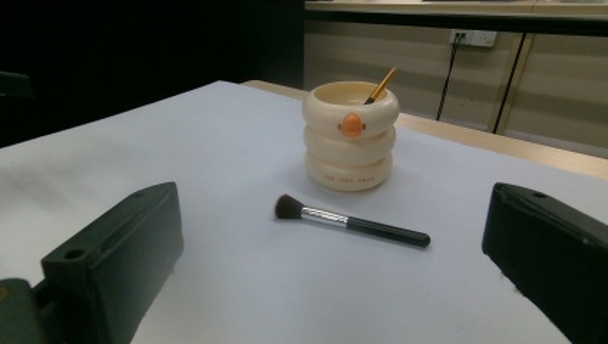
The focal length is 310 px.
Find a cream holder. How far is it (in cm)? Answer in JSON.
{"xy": [349, 131], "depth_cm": 29.5}
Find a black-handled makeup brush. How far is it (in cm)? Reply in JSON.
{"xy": [290, 209], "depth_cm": 30.9}
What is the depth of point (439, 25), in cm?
102.1
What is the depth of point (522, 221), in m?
0.073
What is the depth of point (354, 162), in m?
0.320
